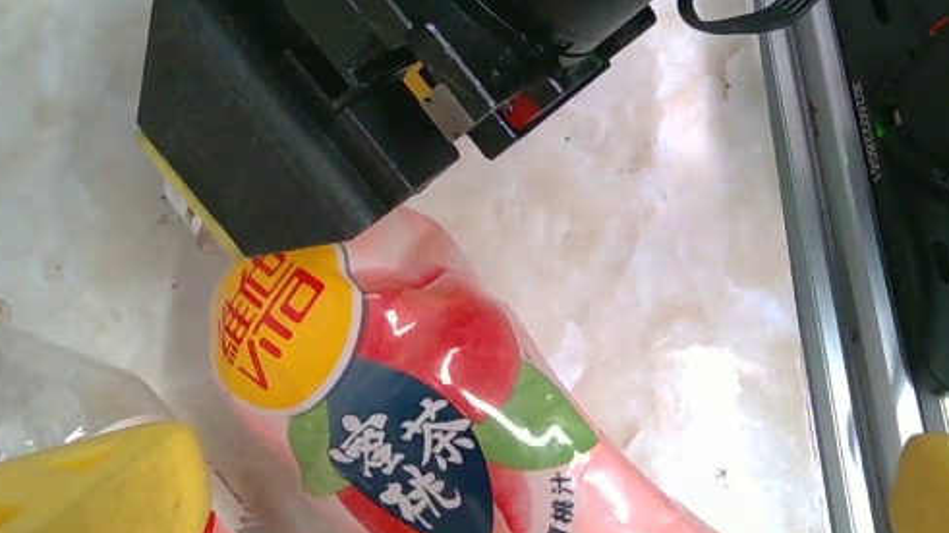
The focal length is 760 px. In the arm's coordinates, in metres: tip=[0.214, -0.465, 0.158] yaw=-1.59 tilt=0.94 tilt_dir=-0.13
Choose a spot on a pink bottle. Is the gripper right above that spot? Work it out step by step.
Pink bottle: pixel (414, 410)
Spot straight below the gripper: (500, 511)
Error right in the image ≈ -0.019 m
Error up in the image ≈ 0.020 m
Image right, in the arm's axes = (cos(yaw), sin(yaw)) = (cos(-1.59), sin(-1.59)) = (-0.019, -1.000)
Image up, in the arm's axes = (-sin(yaw), cos(yaw)) = (1.000, -0.019)
Move = error right × image right + error up × image up = -0.019 × (-0.019, -1.000) + 0.020 × (1.000, -0.019) = (0.020, 0.019) m
Target = tip + move = (0.214, -0.465) + (0.020, 0.019) = (0.234, -0.446) m
Length of the move = √(0.020² + 0.019²) = 0.028 m
Lined up (within 0.02 m)? 0.028 ≥ 0.02, so no
